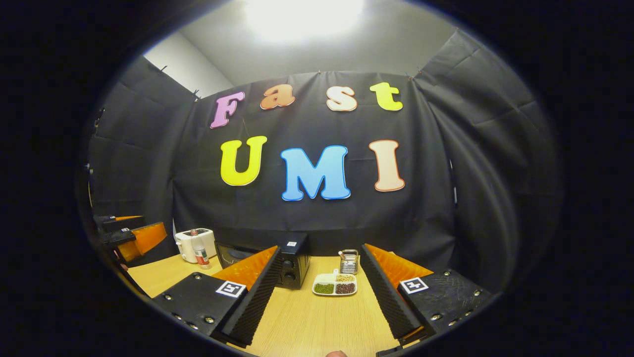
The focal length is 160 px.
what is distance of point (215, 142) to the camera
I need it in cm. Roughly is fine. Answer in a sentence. Point (215, 142) sits 89cm from the camera.
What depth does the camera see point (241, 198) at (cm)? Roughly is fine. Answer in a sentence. The z-distance from the camera to point (241, 198) is 83cm.
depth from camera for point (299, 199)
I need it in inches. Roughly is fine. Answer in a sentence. Point (299, 199) lies at roughly 31in from the camera.
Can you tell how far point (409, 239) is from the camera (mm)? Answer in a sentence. From where the picture was taken, point (409, 239) is about 704mm away.
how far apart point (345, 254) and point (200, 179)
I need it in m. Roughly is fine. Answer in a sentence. The straight-line distance between point (345, 254) and point (200, 179) is 1.00m.
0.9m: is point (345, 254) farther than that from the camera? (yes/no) no
